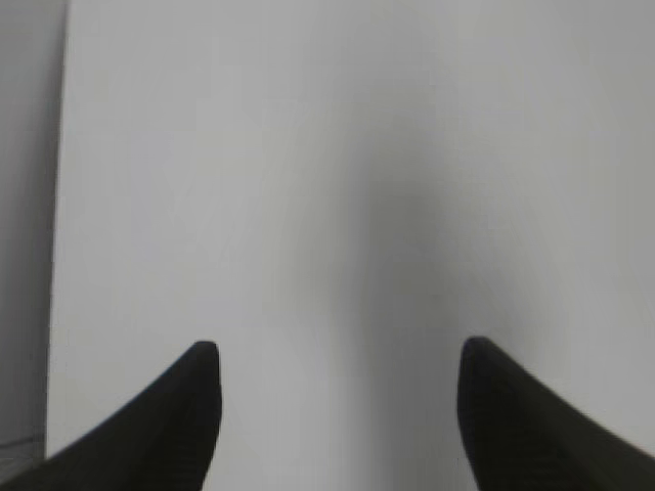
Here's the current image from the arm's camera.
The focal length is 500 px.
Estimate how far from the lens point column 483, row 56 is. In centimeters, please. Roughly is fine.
29 cm.

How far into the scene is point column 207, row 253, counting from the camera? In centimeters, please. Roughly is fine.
32 cm.

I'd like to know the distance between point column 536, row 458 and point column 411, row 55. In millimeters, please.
262 mm.

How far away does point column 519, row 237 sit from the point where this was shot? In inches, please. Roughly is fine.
10 in.

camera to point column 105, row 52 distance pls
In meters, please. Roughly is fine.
0.38 m.

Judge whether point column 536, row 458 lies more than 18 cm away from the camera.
Nope.

